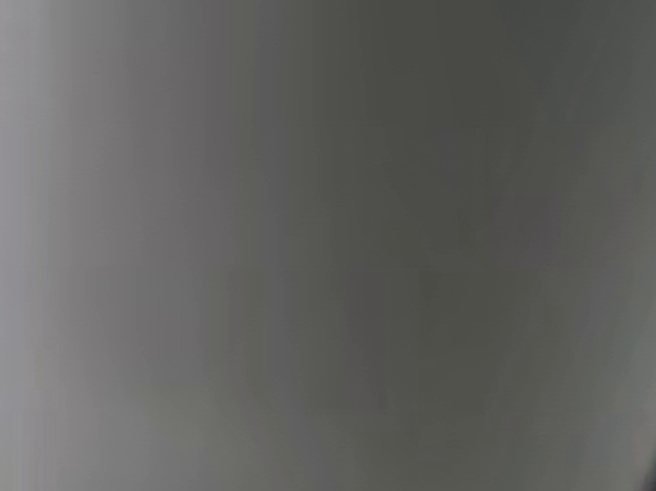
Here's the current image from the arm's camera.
**Tell me the distance from the camera to the surface at (569, 197).**
Its depth is about 5.3 cm.

**What's the depth of the surface at (400, 174) in this frame?**
That's 5.1 cm.

**I'd like the distance from the camera to the surface at (535, 199).**
The camera is 5.3 cm from the surface at (535, 199).

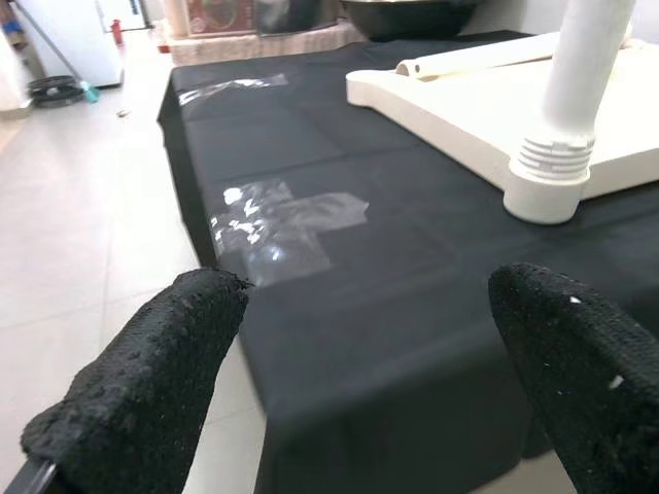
**Tell me the distance from the camera to the surface at (324, 261).**
Its depth is about 30.4 cm.

**What's the depth of the surface at (643, 256) in this frame?**
That's 28.5 cm.

**I'd like the distance from the camera to the surface at (270, 237).**
The camera is 33.3 cm from the surface at (270, 237).

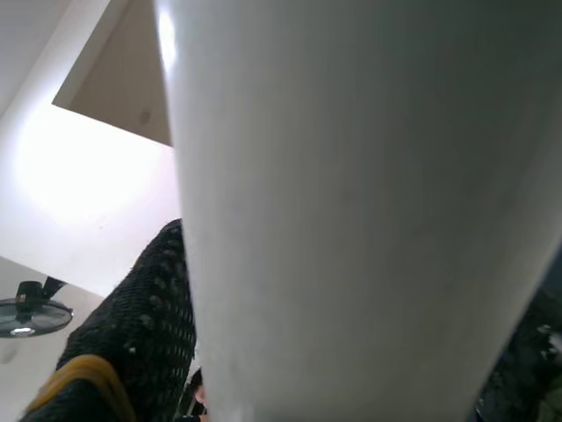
**Tell me the distance from the camera to the surface at (281, 403).**
Its depth is about 5.9 cm.

**What's the depth of the surface at (503, 366) in this frame?**
That's 6.1 cm.

**I'd like the distance from the camera to the surface at (317, 37).**
The camera is 4.2 cm from the surface at (317, 37).

